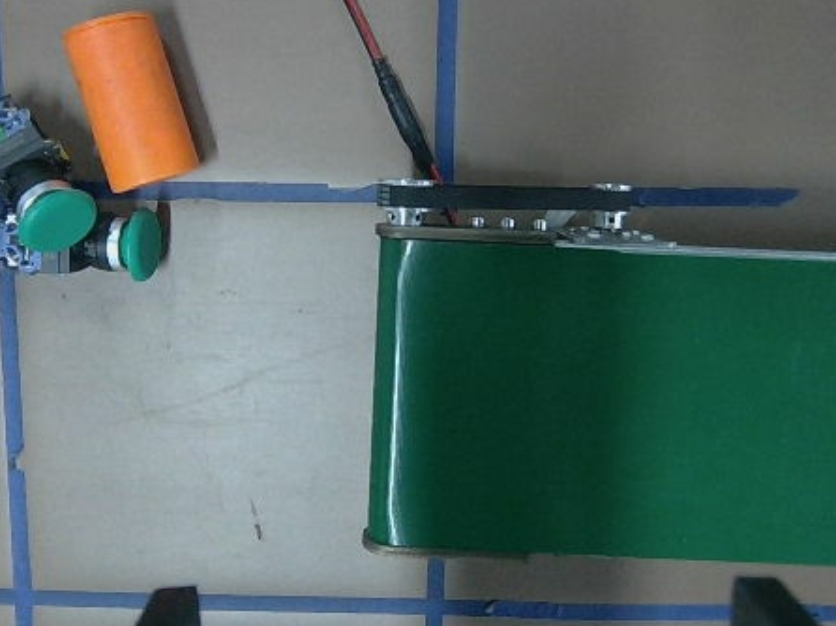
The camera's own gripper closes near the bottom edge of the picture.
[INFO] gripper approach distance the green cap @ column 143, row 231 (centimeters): 30.3
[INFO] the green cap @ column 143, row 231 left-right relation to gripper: left
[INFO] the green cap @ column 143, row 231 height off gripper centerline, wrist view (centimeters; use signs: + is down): -5.7
